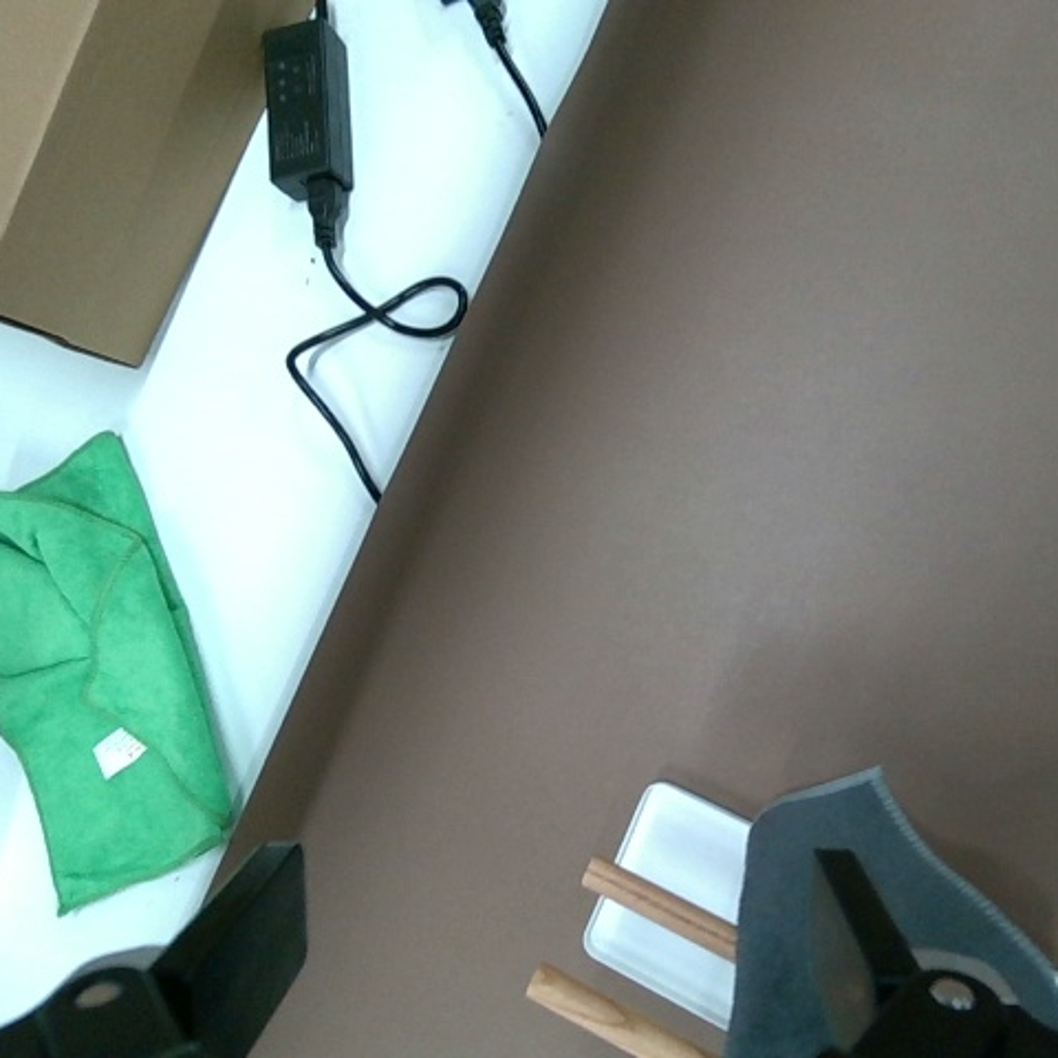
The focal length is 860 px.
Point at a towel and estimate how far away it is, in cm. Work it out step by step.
Pixel: (62, 583)
Edges: (27, 485), (163, 874)
Apparent size = sqrt((163 - 27)**2 + (874 - 485)**2) = 412 px
Actual size ~ 27.8 cm
Depth = focal length * actual size / apparent size = 860 * 27.8 / 412 = 58.0 cm
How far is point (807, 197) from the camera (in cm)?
49.0
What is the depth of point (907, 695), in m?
0.456
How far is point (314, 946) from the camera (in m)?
0.522
